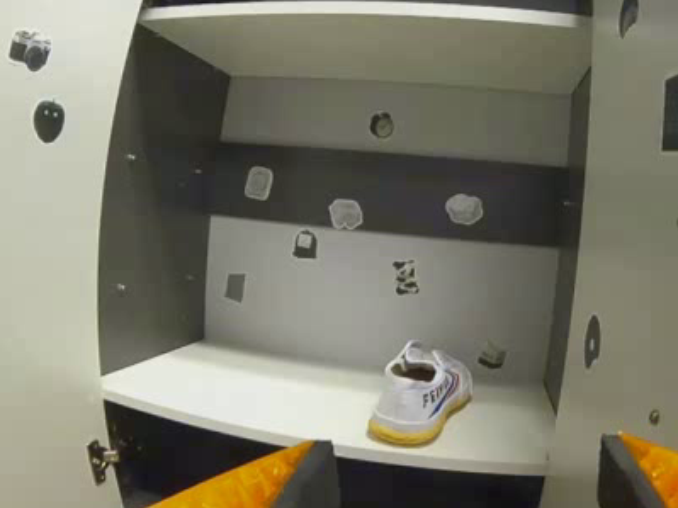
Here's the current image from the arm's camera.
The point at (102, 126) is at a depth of 51 cm.
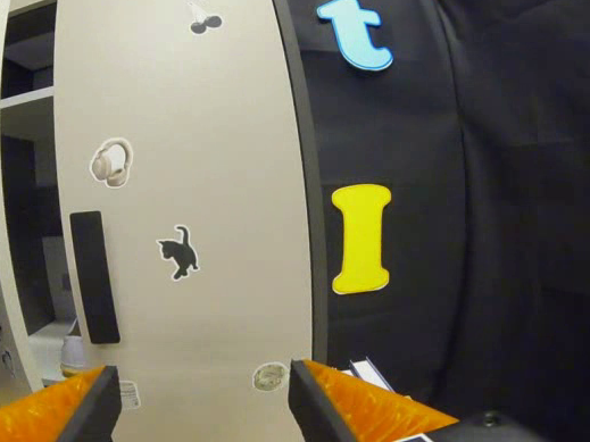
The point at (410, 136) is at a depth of 98 cm.
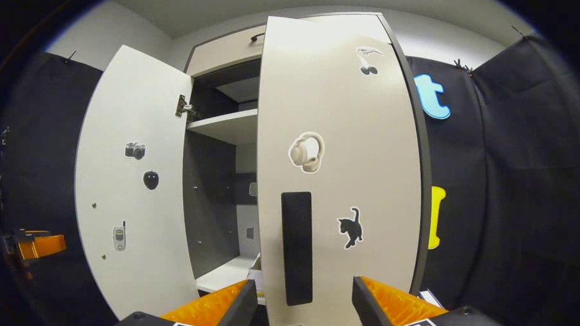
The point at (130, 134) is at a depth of 30 cm.
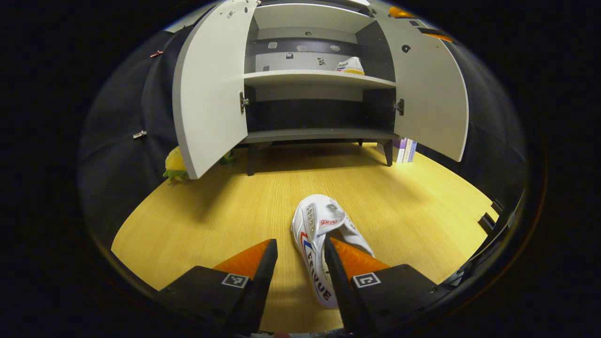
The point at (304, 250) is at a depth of 17 cm.
